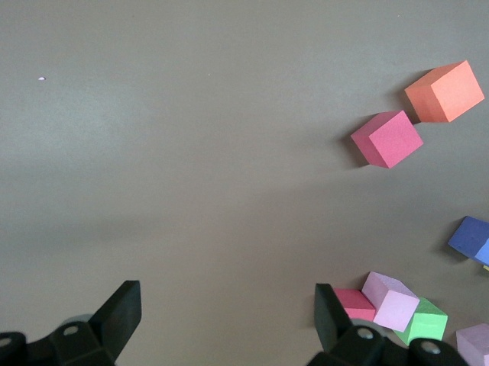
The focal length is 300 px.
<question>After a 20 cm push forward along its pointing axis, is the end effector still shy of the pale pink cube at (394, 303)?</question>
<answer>Yep</answer>
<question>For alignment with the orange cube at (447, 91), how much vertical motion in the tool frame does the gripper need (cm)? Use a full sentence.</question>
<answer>On the wrist cam picture, the orange cube at (447, 91) is away from where the fingers aim, vertically, by 17.2 cm up.</answer>
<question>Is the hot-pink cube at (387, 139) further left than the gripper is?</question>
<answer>Nope</answer>
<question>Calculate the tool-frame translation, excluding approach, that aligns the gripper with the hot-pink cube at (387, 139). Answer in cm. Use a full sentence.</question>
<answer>To line the gripper up with the hot-pink cube at (387, 139) in its own frame, it should move 20.8 cm right and 10.6 cm up.</answer>
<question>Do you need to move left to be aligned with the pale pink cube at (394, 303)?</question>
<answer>Nope</answer>
